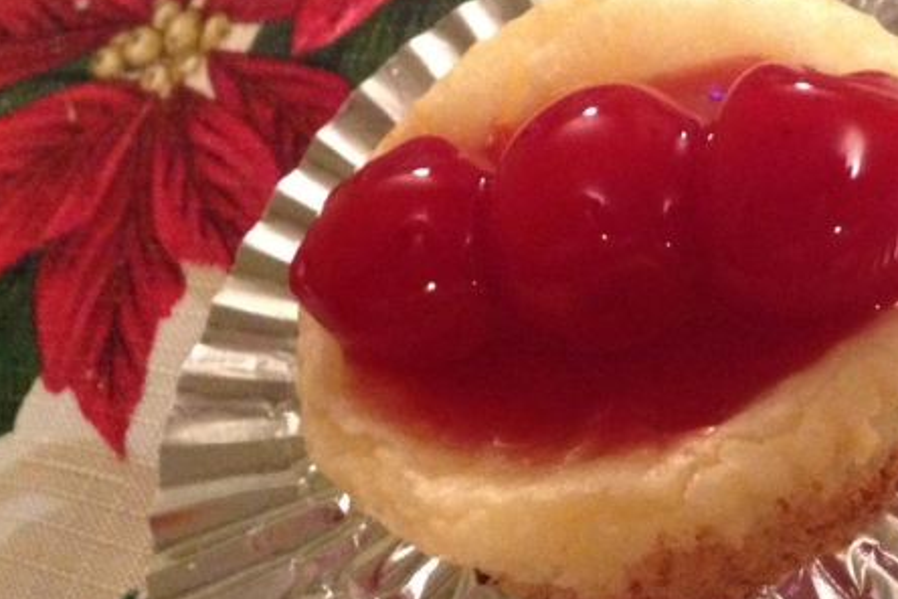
To fit around the mini cheesecake @ (686, 464), the fingers should spread 0.050 meters.
In camera coordinates, the red cherry @ (830, 189) has a depth of 0.139 meters.
